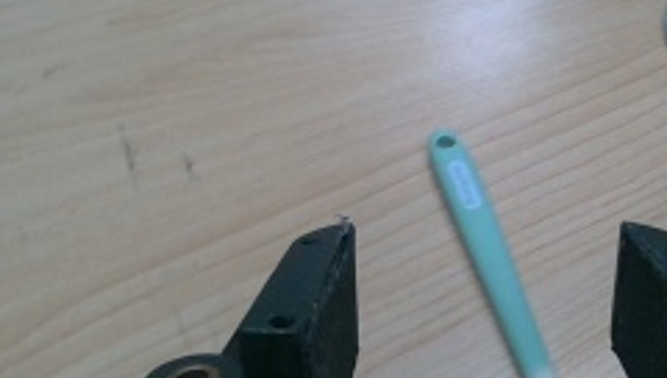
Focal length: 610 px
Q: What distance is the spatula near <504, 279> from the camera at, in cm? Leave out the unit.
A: 19.2
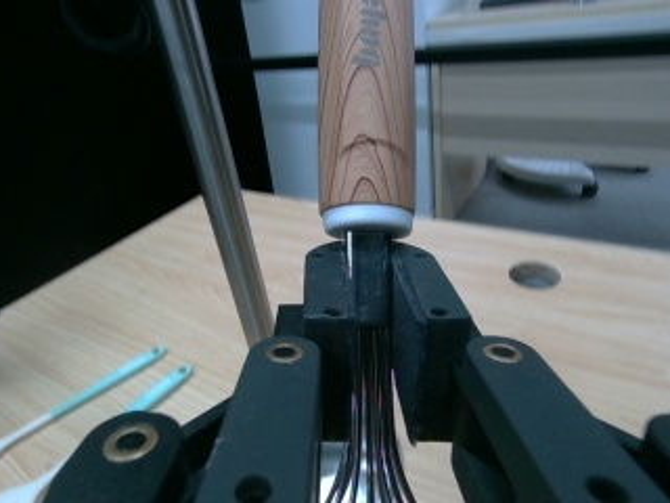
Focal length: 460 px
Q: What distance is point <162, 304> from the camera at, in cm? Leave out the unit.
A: 51.6
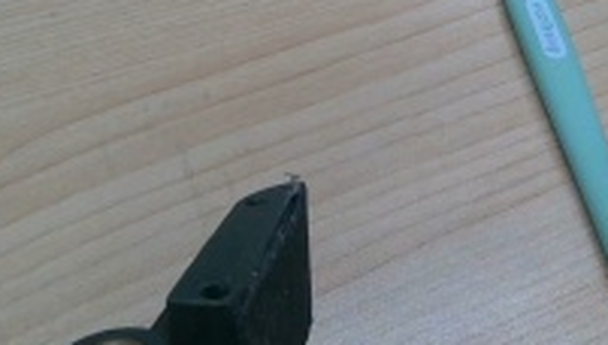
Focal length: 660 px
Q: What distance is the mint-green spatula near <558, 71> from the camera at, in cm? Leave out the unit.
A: 17.8
